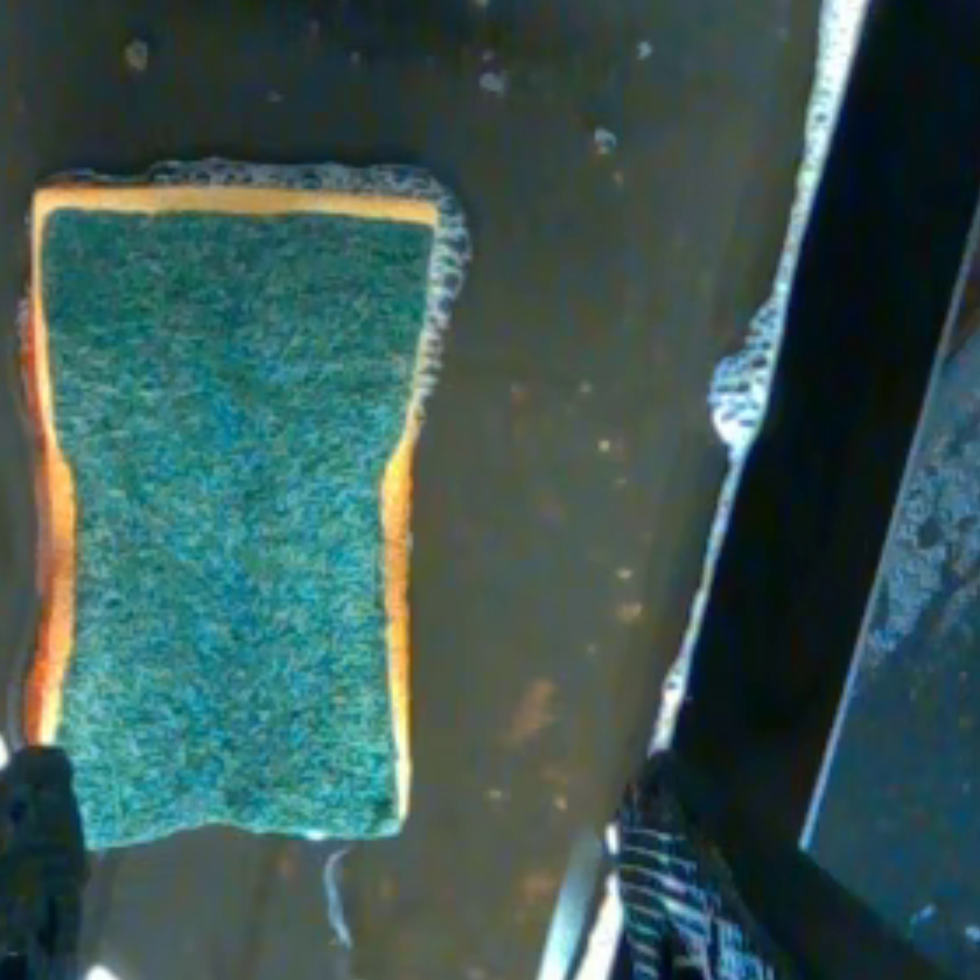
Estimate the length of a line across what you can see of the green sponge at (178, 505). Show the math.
Actual span ≈ 4.8 cm
Endpoints: (43, 505), (407, 505)
Span in pixels = 407 - 43 = 364 px
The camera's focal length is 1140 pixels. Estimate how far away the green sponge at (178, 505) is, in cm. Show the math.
Depth = focal length * actual span / span in pixels = 1140 * 4.8 / 364 = 15.0 cm
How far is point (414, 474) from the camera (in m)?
0.180
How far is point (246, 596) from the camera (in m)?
0.151
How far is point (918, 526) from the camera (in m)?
0.199
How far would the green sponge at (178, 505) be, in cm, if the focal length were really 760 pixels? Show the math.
Depth = focal length * actual span / span in pixels = 760 * 4.8 / 364 = 10.0 cm
